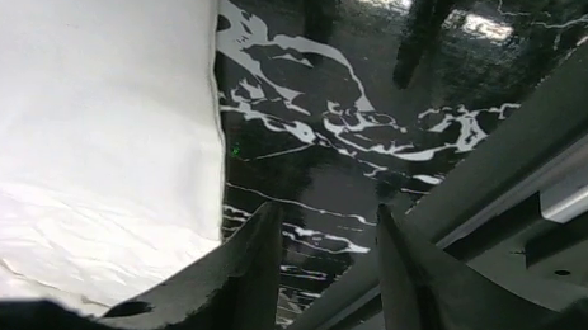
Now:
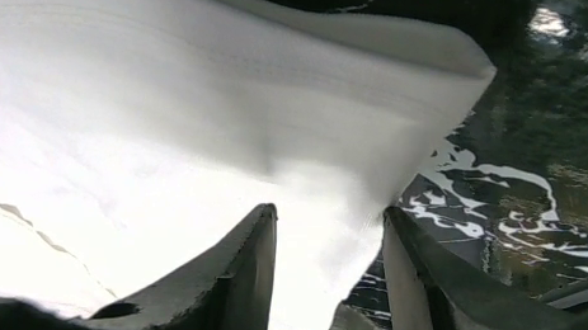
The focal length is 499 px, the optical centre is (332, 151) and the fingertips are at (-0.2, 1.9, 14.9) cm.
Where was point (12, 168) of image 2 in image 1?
out of view
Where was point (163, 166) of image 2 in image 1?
out of view
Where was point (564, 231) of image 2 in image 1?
[385, 126]
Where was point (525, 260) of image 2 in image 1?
[366, 172]
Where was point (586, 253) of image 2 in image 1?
[415, 155]
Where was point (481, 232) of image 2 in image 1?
[313, 135]
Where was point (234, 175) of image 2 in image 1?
[54, 67]
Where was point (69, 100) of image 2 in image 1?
out of view
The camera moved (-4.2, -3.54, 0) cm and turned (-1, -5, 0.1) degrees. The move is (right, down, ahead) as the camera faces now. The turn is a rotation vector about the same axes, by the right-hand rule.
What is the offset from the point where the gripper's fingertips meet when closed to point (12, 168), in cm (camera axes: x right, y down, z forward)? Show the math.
Same point in image 1: out of view, so can't triangulate
Depth ≈ 19.5 cm
Right of the camera ≈ -12.7 cm
Down from the camera ≈ 0.7 cm
Offset = (right, down, depth) - fingertips = (-12.7, 0.7, 19.5) - (-0.2, 1.9, 14.9) = (-12.5, -1.2, 4.6) cm
Between the fingers? no
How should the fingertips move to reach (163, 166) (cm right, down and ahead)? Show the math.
Same point in image 1: out of view, so can't triangulate
Depth ≈ 16.7 cm
Right of the camera = (x - centre x) × depth / focal length = (163 - 332) × 16.7 / 499 = -5.7 cm
Down from the camera = (y - centre y) × depth / focal length = (166 - 151) × 16.7 / 499 = 0.5 cm
Offset = (right, down, depth) - fingertips = (-5.7, 0.5, 16.7) - (-0.2, 1.9, 14.9) = (-5.5, -1.4, 1.8) cm
Between the fingers? no
